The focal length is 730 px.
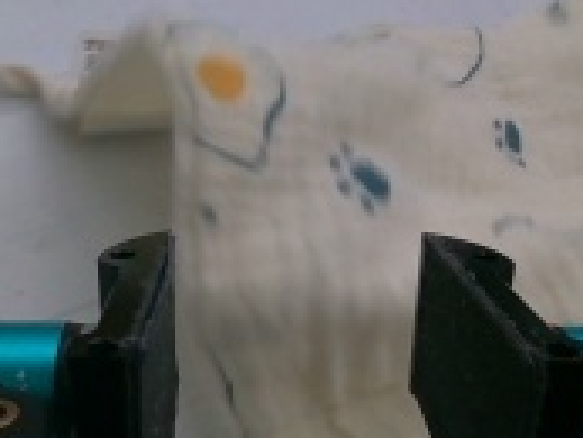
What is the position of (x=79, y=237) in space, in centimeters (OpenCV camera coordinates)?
(-5.1, 0.4, 17.3)

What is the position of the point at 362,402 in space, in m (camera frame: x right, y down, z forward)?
(0.015, 0.039, 0.157)

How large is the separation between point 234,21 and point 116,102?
8.0 cm

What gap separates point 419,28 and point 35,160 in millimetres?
155

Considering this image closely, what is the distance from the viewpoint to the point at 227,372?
0.145 meters

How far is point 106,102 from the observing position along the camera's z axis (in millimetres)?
195

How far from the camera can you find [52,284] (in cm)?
16.1

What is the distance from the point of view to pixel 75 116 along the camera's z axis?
200mm

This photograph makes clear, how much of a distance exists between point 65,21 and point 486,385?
0.196 meters

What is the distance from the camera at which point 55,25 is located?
23.2 cm

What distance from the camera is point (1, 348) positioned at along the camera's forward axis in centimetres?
7.5

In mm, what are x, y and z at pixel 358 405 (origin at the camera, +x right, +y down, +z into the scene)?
(14, 40, 156)

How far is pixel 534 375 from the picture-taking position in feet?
0.244

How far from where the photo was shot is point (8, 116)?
19.6 centimetres

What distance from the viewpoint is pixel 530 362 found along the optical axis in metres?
0.075
